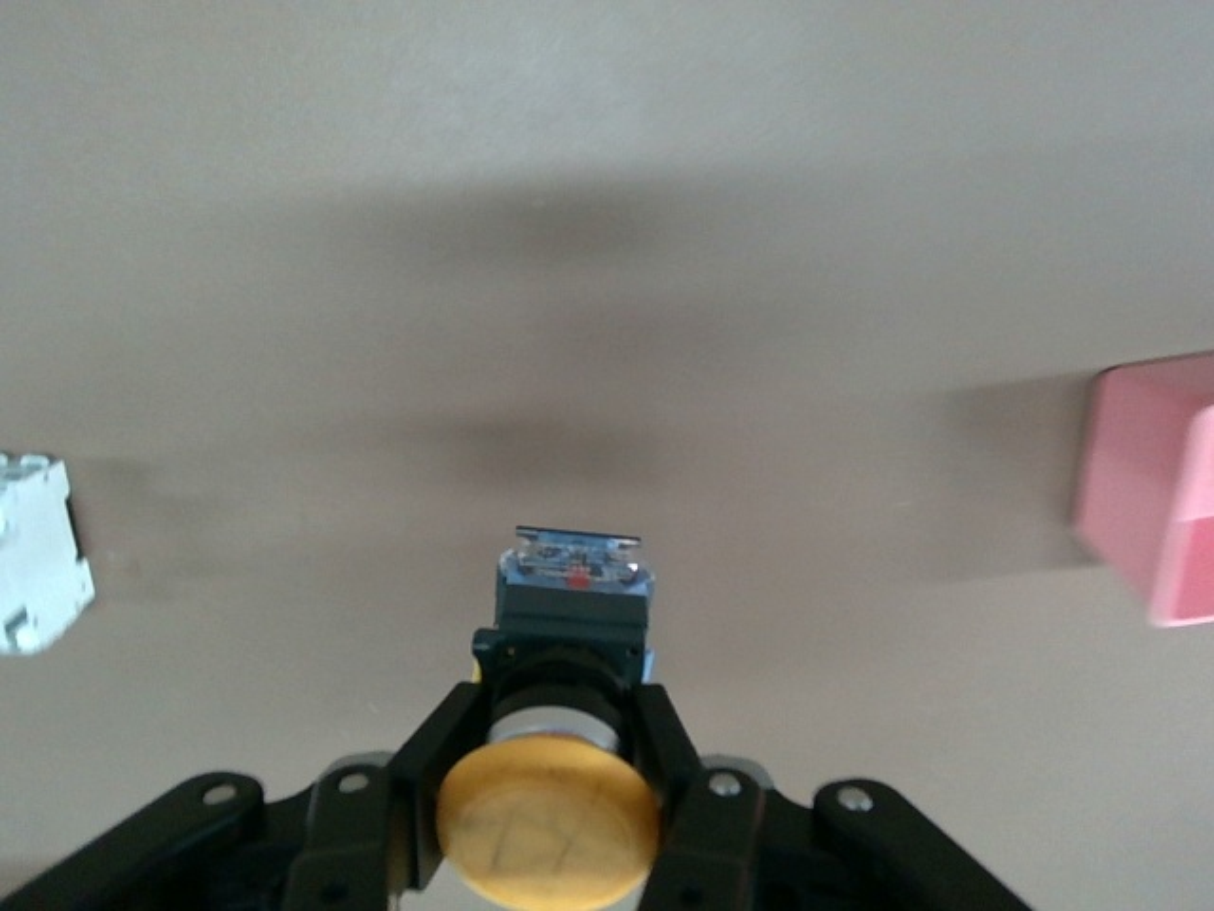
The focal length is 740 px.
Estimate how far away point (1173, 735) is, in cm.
45.5
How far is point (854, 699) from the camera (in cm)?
42.4
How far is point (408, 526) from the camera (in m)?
0.361
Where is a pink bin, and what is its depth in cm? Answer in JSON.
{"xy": [1158, 494], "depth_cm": 32.0}
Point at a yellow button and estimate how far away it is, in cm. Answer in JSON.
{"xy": [549, 818], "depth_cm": 12.3}
